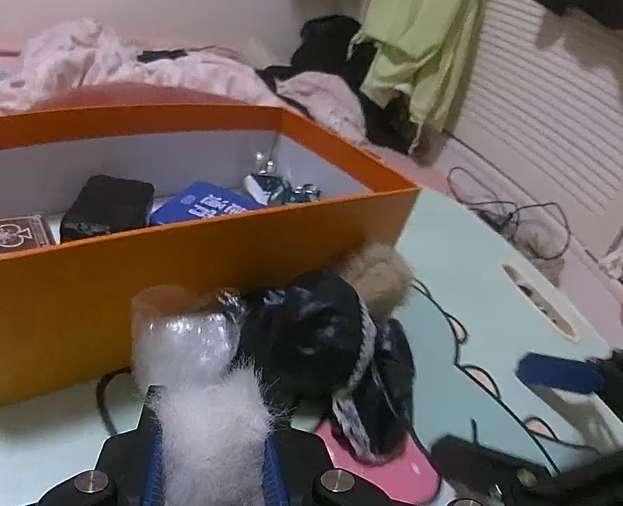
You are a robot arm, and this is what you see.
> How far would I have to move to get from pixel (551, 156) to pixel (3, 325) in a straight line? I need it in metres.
1.068
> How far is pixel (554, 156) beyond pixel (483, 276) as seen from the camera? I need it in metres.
0.554
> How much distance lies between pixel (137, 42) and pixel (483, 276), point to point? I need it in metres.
1.232
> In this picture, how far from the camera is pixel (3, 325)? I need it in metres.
0.102
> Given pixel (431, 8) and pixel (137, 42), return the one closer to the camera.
pixel (431, 8)
